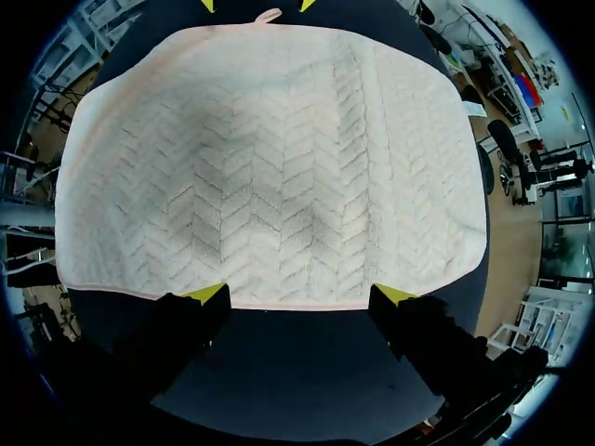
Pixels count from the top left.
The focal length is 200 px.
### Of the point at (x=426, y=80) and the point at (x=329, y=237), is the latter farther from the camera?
no

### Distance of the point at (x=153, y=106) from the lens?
Estimated at 145mm.

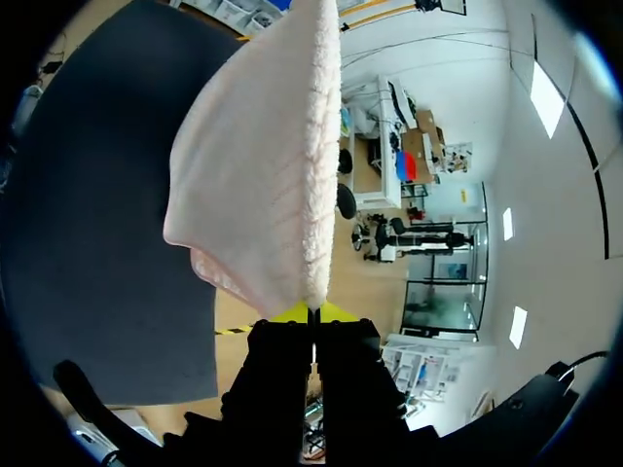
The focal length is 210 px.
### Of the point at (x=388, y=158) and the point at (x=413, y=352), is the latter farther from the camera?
yes

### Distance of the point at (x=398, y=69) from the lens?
Estimated at 1718mm.

